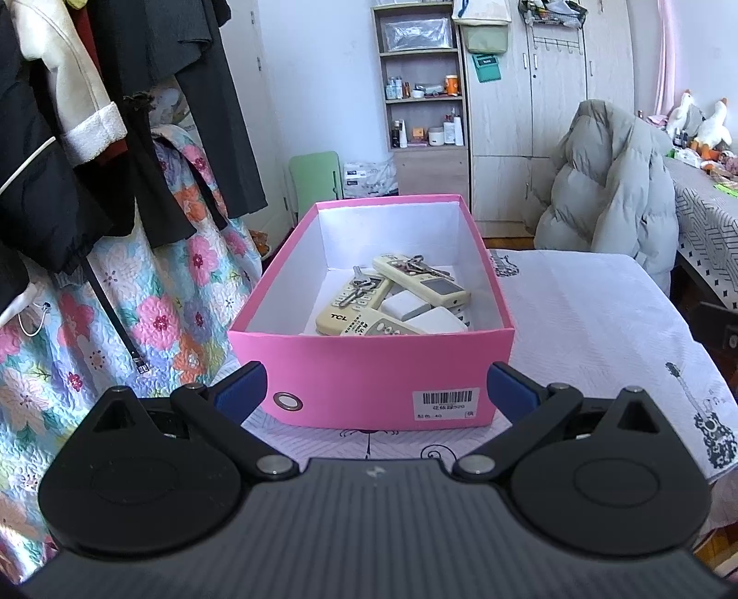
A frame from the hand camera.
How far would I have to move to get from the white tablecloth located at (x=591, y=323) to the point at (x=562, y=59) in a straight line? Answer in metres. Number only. 1.937
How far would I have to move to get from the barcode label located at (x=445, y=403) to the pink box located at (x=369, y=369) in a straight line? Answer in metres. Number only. 0.066
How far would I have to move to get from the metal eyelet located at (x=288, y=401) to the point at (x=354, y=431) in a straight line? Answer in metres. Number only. 0.063
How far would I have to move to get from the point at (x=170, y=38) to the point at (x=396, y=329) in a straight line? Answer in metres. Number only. 1.021
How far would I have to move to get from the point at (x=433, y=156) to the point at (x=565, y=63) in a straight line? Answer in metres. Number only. 1.046
